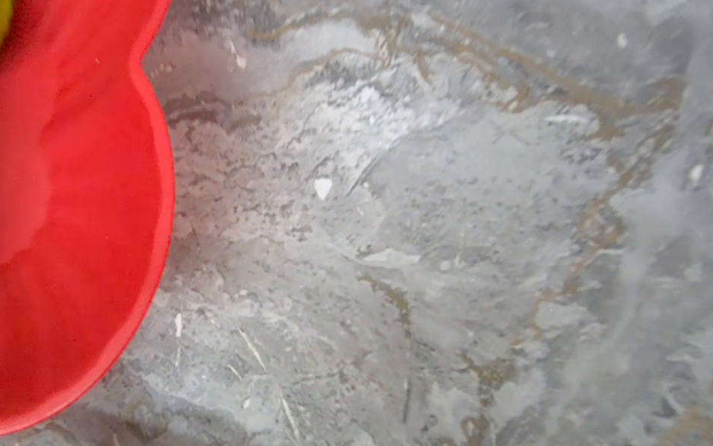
- From the camera, how far is the spot at 496,298, in centimetres?
- 15.6 cm
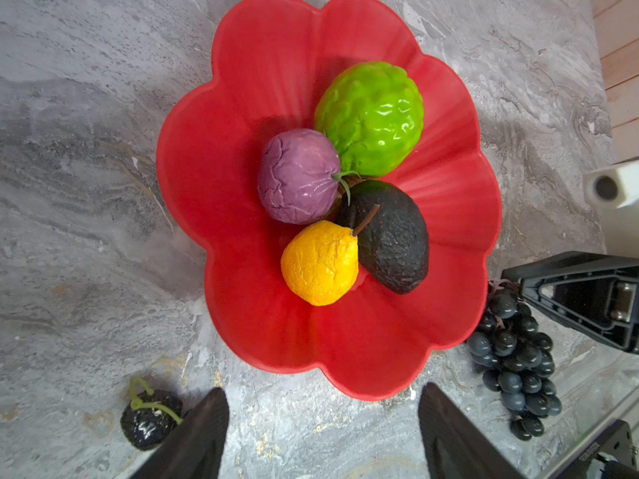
- From the camera, how far is the spot at 557,91, in centimetres?
- 38.8 cm
